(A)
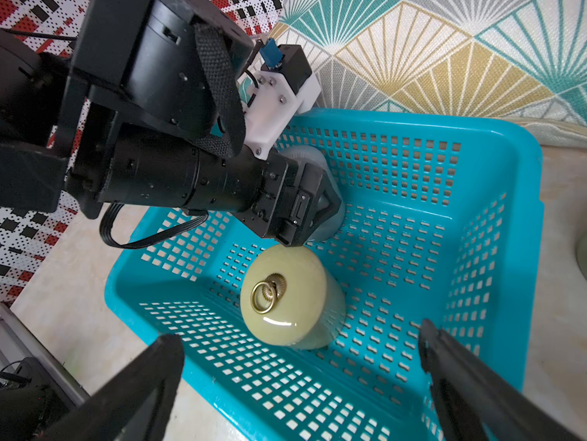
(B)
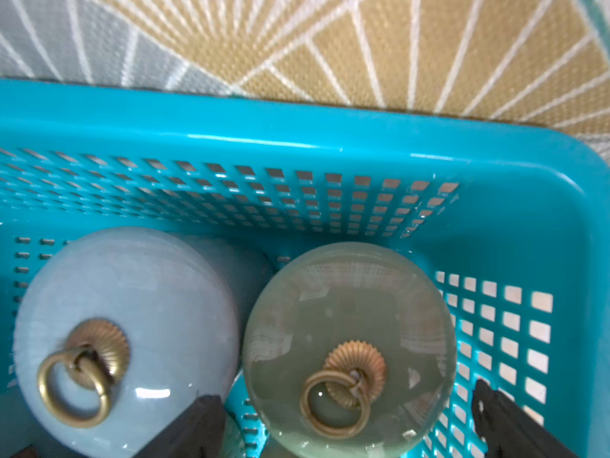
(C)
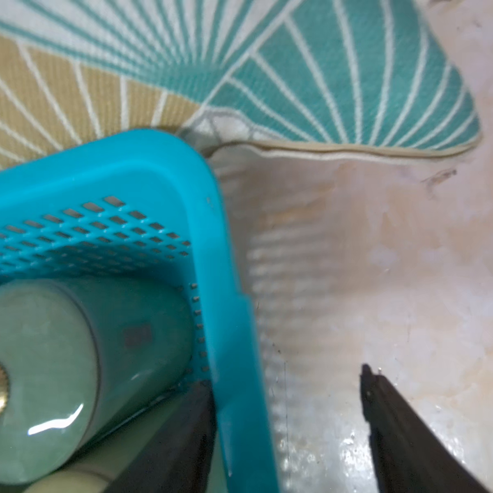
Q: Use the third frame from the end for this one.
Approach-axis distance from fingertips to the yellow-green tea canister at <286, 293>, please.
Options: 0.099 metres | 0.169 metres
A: 0.099 metres
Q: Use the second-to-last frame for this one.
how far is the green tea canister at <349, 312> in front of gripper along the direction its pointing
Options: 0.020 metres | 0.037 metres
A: 0.020 metres
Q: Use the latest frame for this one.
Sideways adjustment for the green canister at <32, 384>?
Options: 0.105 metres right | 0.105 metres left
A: 0.105 metres left
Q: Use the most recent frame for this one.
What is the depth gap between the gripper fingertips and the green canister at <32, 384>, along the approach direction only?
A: 0.013 metres
